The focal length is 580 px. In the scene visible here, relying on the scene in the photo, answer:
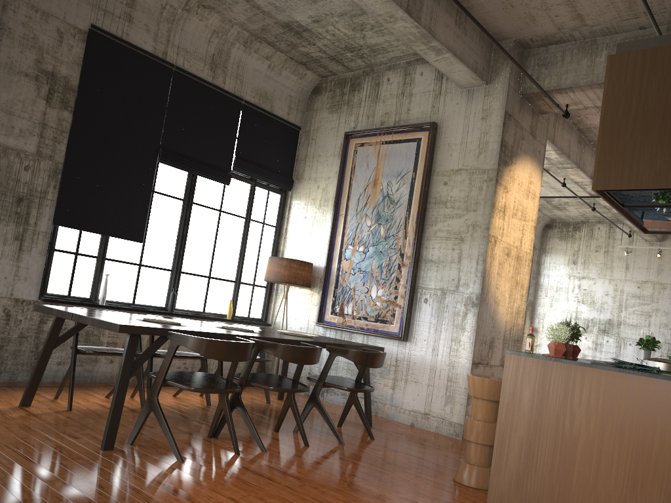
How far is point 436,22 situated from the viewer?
6.76m

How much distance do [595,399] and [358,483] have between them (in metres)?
1.96

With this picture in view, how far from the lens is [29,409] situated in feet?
18.3

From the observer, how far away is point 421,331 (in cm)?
793

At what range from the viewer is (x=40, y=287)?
6.96 metres

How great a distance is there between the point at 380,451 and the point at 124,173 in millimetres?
4790

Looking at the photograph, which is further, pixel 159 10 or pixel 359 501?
pixel 159 10

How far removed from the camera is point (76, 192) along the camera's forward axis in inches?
282

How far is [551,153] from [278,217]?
4.92 m

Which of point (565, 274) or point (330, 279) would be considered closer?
point (330, 279)

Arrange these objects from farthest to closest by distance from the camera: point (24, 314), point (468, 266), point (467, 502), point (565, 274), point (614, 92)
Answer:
1. point (565, 274)
2. point (468, 266)
3. point (24, 314)
4. point (467, 502)
5. point (614, 92)

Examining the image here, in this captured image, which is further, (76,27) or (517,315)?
(517,315)

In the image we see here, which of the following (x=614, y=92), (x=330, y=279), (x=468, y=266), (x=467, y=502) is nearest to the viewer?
(x=614, y=92)

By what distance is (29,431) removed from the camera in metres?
4.80

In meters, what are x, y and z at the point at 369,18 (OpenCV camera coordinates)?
(0.46, -3.35, 7.71)

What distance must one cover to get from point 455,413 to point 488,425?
229 cm

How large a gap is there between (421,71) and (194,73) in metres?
3.29

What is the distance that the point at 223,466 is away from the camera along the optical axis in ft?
15.2

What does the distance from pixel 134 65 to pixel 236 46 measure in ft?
5.74

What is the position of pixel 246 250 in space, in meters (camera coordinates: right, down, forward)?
(-1.44, -0.32, 9.40)

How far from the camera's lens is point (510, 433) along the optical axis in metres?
4.28

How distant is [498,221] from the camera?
7713 millimetres

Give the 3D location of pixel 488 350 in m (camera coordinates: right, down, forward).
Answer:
(2.04, 1.06, 7.73)
